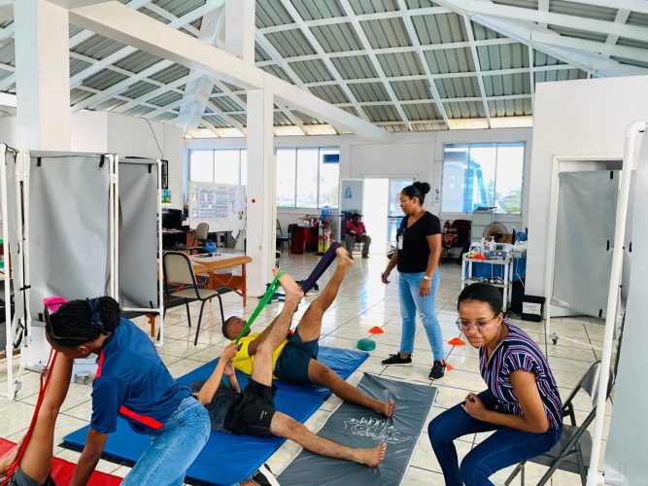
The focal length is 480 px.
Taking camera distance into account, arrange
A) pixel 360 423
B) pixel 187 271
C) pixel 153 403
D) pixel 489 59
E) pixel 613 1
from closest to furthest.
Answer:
pixel 153 403 → pixel 360 423 → pixel 187 271 → pixel 613 1 → pixel 489 59

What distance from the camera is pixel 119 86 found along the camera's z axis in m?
11.6

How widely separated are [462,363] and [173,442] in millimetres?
3121

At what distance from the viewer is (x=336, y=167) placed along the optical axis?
14.6m

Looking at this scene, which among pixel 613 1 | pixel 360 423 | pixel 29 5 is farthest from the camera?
pixel 613 1

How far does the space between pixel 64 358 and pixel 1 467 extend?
0.72 m

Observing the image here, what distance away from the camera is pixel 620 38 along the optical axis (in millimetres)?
7469

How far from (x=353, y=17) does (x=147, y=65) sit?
5.10 meters

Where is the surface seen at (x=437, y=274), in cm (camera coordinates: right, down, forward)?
(91, 25, 386)

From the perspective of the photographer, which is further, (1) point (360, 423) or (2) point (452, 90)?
(2) point (452, 90)

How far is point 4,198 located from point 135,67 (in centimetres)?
905

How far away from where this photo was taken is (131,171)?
13.5 feet

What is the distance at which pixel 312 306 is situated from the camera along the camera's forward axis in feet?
10.8

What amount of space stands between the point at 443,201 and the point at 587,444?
37.2ft

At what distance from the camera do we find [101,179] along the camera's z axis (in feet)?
11.9

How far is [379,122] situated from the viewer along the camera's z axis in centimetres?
1345

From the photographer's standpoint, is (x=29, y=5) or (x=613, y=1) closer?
(x=29, y=5)

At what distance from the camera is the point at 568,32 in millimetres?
8086

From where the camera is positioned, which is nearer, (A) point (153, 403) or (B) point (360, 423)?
(A) point (153, 403)

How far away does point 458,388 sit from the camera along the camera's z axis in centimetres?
368

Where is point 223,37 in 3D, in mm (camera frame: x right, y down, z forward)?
(-1895, -3891, 9117)

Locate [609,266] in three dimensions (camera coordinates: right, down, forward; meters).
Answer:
(2.98, 0.25, 5.03)

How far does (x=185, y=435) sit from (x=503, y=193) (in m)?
12.1
